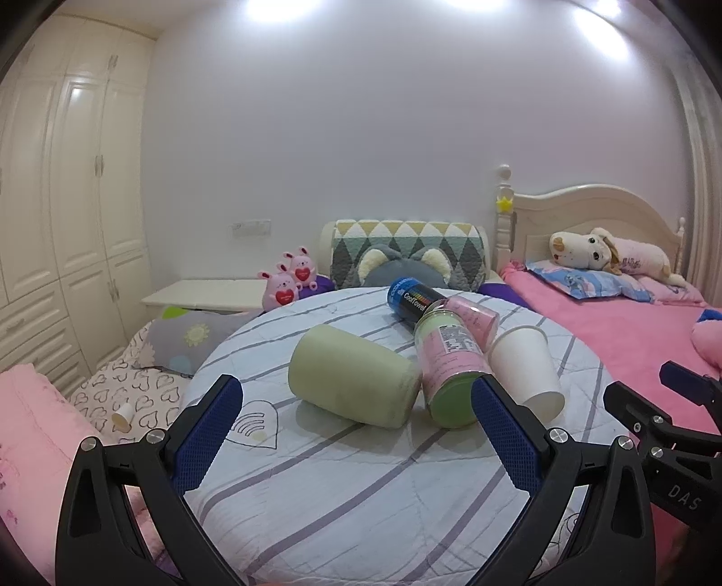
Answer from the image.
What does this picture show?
It shows a robot gripper in front of a group of cans and cups on a striped cloth in a bedroom.

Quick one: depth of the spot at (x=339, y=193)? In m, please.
1.268 m

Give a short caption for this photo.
Gripper facing cans and cups in a bedroom

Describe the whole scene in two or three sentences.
Several cans and cup-like containers are gathered on a rounded surface covered with a white cloth with dark stripes, with black gripper fingers with blue pads in the foreground. Behind it is a bedroom with pink bedding, plush toys, pillows and a cream headboard. Tall white cabinets stand along the left side.

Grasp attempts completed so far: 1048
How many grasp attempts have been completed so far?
1048 grasp attempts

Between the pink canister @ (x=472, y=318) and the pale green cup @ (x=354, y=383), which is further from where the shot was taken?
the pink canister

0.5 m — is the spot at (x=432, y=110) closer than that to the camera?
no

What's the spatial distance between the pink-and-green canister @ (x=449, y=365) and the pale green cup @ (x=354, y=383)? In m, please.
0.080 m

